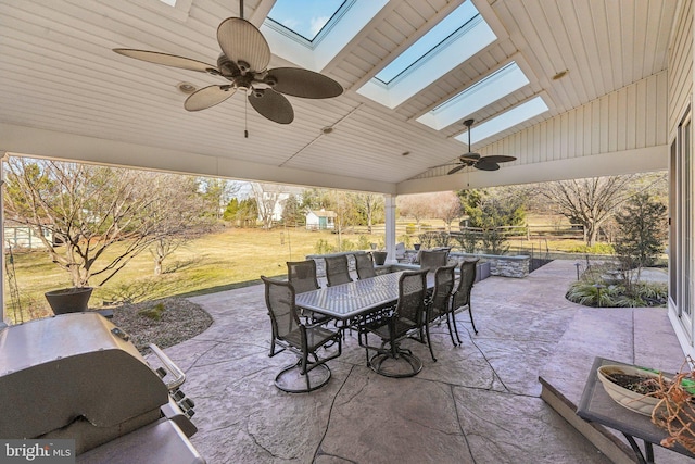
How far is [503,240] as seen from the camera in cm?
866

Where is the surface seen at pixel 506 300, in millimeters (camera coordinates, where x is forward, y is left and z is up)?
(5512, -2980, -1282)

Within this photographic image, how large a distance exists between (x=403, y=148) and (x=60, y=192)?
20.1ft

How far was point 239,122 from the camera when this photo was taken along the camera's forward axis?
421 centimetres

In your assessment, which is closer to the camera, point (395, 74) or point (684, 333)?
point (684, 333)

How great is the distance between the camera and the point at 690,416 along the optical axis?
1094mm

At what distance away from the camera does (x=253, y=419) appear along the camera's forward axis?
2305 millimetres

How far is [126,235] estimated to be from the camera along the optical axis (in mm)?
5477

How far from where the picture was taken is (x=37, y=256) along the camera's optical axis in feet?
15.3

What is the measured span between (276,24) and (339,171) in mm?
4136

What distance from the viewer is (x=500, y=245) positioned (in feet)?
28.3

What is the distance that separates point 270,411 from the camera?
2.41 m

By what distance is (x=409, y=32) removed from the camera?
123 inches

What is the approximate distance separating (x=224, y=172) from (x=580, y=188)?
34.7 feet

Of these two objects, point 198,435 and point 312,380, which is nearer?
point 198,435

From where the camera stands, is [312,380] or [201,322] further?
[201,322]

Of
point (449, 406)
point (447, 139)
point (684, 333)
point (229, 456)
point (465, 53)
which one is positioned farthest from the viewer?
point (447, 139)

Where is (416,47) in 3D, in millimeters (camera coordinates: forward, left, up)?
(3756, -880, 2357)

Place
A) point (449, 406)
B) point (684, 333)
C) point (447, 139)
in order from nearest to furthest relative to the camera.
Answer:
point (449, 406), point (684, 333), point (447, 139)

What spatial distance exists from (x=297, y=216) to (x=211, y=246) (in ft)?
8.87

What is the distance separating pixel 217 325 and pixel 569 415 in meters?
4.23

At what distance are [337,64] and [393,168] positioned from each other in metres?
4.42

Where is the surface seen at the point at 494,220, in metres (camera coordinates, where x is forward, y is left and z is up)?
(9.08, -4.54, 0.37)
